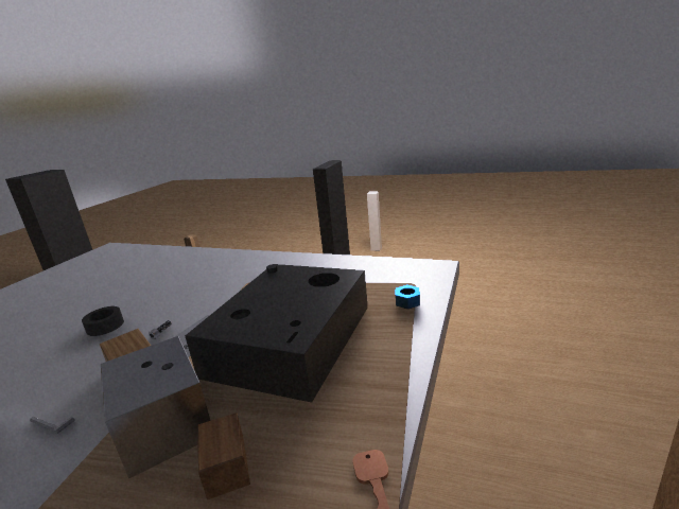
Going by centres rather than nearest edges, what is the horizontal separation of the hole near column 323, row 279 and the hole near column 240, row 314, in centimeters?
11.3

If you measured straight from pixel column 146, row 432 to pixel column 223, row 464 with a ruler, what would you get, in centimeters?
7.5

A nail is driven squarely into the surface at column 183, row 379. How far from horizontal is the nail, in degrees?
90

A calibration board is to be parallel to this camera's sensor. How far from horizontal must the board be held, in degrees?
68

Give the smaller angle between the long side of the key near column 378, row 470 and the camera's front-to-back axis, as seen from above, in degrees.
8

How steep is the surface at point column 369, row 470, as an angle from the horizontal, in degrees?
0

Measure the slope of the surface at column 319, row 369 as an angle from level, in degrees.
90

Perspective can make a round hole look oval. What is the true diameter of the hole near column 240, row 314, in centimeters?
2.2

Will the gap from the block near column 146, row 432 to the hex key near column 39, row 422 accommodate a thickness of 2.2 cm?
yes

